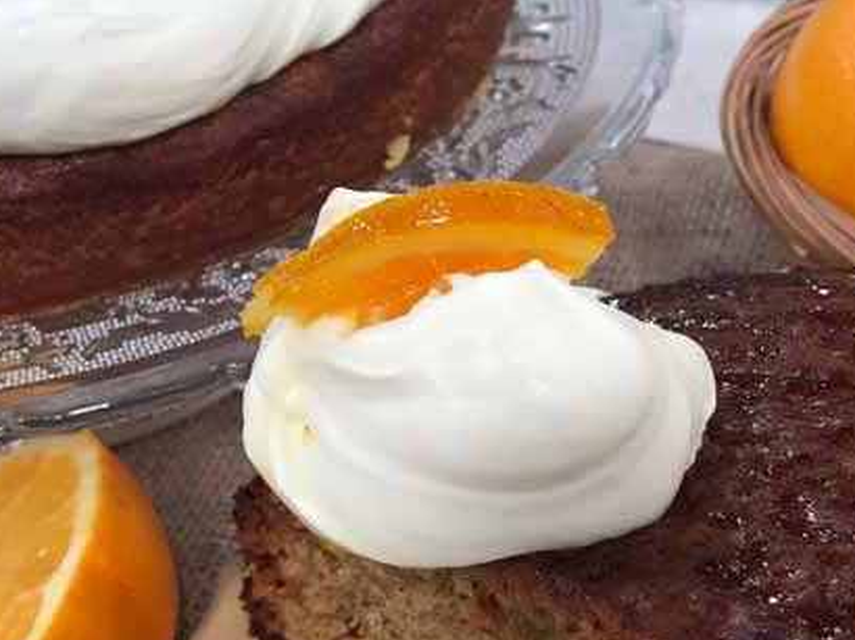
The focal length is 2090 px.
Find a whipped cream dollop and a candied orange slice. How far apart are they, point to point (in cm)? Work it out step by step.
Whipped cream dollop: at (478, 422), depth ≈ 31.1 cm
Candied orange slice: at (428, 249), depth ≈ 32.0 cm
Offset across the image ≈ 2.8 cm
Depth offset = 32.0 - 31.1 = 0.9 cm
Distance = √(offset across the image² + depth offset²) = √(2.8² + 0.9²) = 2.9 cm
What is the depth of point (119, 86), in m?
0.386
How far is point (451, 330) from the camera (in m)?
0.312
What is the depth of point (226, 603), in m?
0.412
